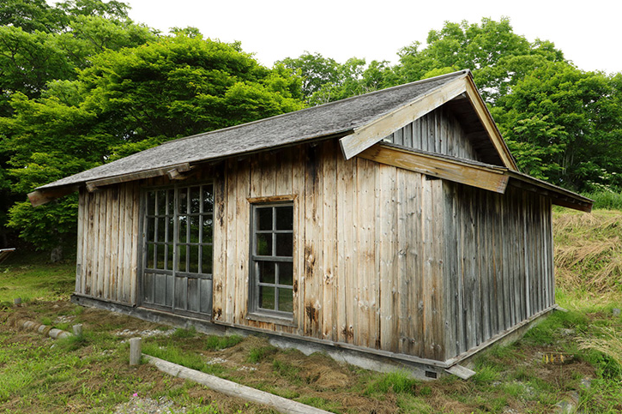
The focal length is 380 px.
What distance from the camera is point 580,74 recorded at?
59.2 feet

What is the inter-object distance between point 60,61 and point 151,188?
563 inches

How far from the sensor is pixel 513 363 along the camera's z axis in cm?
512

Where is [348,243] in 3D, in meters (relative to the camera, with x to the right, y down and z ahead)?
(0.51, 0.50, 5.20)

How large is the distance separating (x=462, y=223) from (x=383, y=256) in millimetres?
1118

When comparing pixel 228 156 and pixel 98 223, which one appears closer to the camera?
pixel 228 156

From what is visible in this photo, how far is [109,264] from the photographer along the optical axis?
351 inches

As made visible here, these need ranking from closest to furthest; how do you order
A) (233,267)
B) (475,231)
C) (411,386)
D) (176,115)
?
(411,386) → (475,231) → (233,267) → (176,115)

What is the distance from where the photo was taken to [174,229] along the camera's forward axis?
7.52m

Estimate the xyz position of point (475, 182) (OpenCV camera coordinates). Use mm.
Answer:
(1856, -281, 4288)

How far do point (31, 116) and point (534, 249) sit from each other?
17.1 metres

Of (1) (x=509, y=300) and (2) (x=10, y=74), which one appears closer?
(1) (x=509, y=300)

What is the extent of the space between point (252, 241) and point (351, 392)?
9.61 feet

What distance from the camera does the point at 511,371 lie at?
15.8 ft

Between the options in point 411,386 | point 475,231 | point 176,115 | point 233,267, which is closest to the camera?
point 411,386

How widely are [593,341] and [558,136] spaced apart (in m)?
16.5

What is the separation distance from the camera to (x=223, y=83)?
52.9ft

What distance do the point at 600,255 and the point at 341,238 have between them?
31.4 ft

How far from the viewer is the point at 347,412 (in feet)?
11.9

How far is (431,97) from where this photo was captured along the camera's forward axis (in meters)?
5.86

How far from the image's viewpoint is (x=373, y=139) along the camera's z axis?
15.7 feet

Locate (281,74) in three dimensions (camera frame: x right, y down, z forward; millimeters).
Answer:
(-1443, -6606, 19056)
